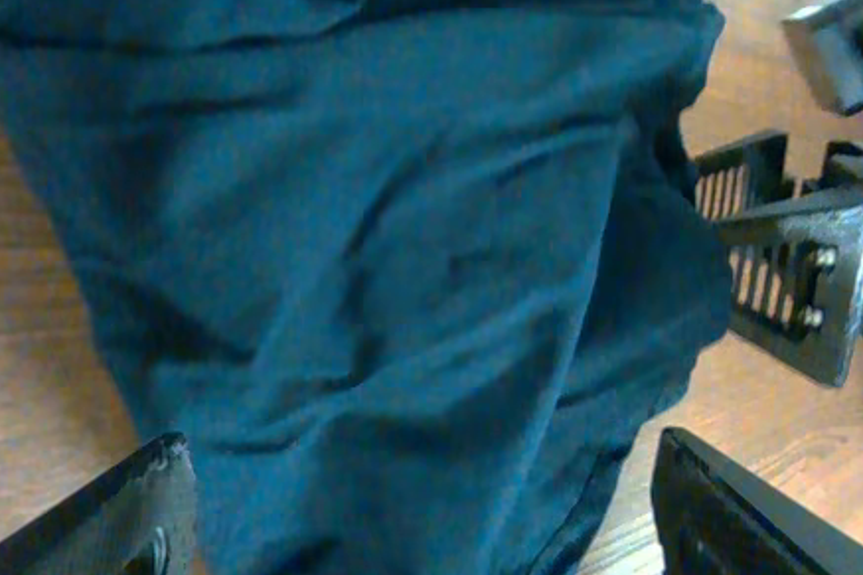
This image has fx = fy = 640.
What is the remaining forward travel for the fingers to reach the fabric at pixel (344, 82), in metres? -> 0.122 m forward.
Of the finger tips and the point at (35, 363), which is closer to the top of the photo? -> The point at (35, 363) is closer to the top edge than the finger tips.
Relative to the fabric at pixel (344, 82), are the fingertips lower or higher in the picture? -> In the picture, the fingertips appear lower than the fabric at pixel (344, 82).
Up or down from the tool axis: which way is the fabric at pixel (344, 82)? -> It's up in the gripper's frame.
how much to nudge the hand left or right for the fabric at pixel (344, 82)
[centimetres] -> Something like 2.5 cm left.
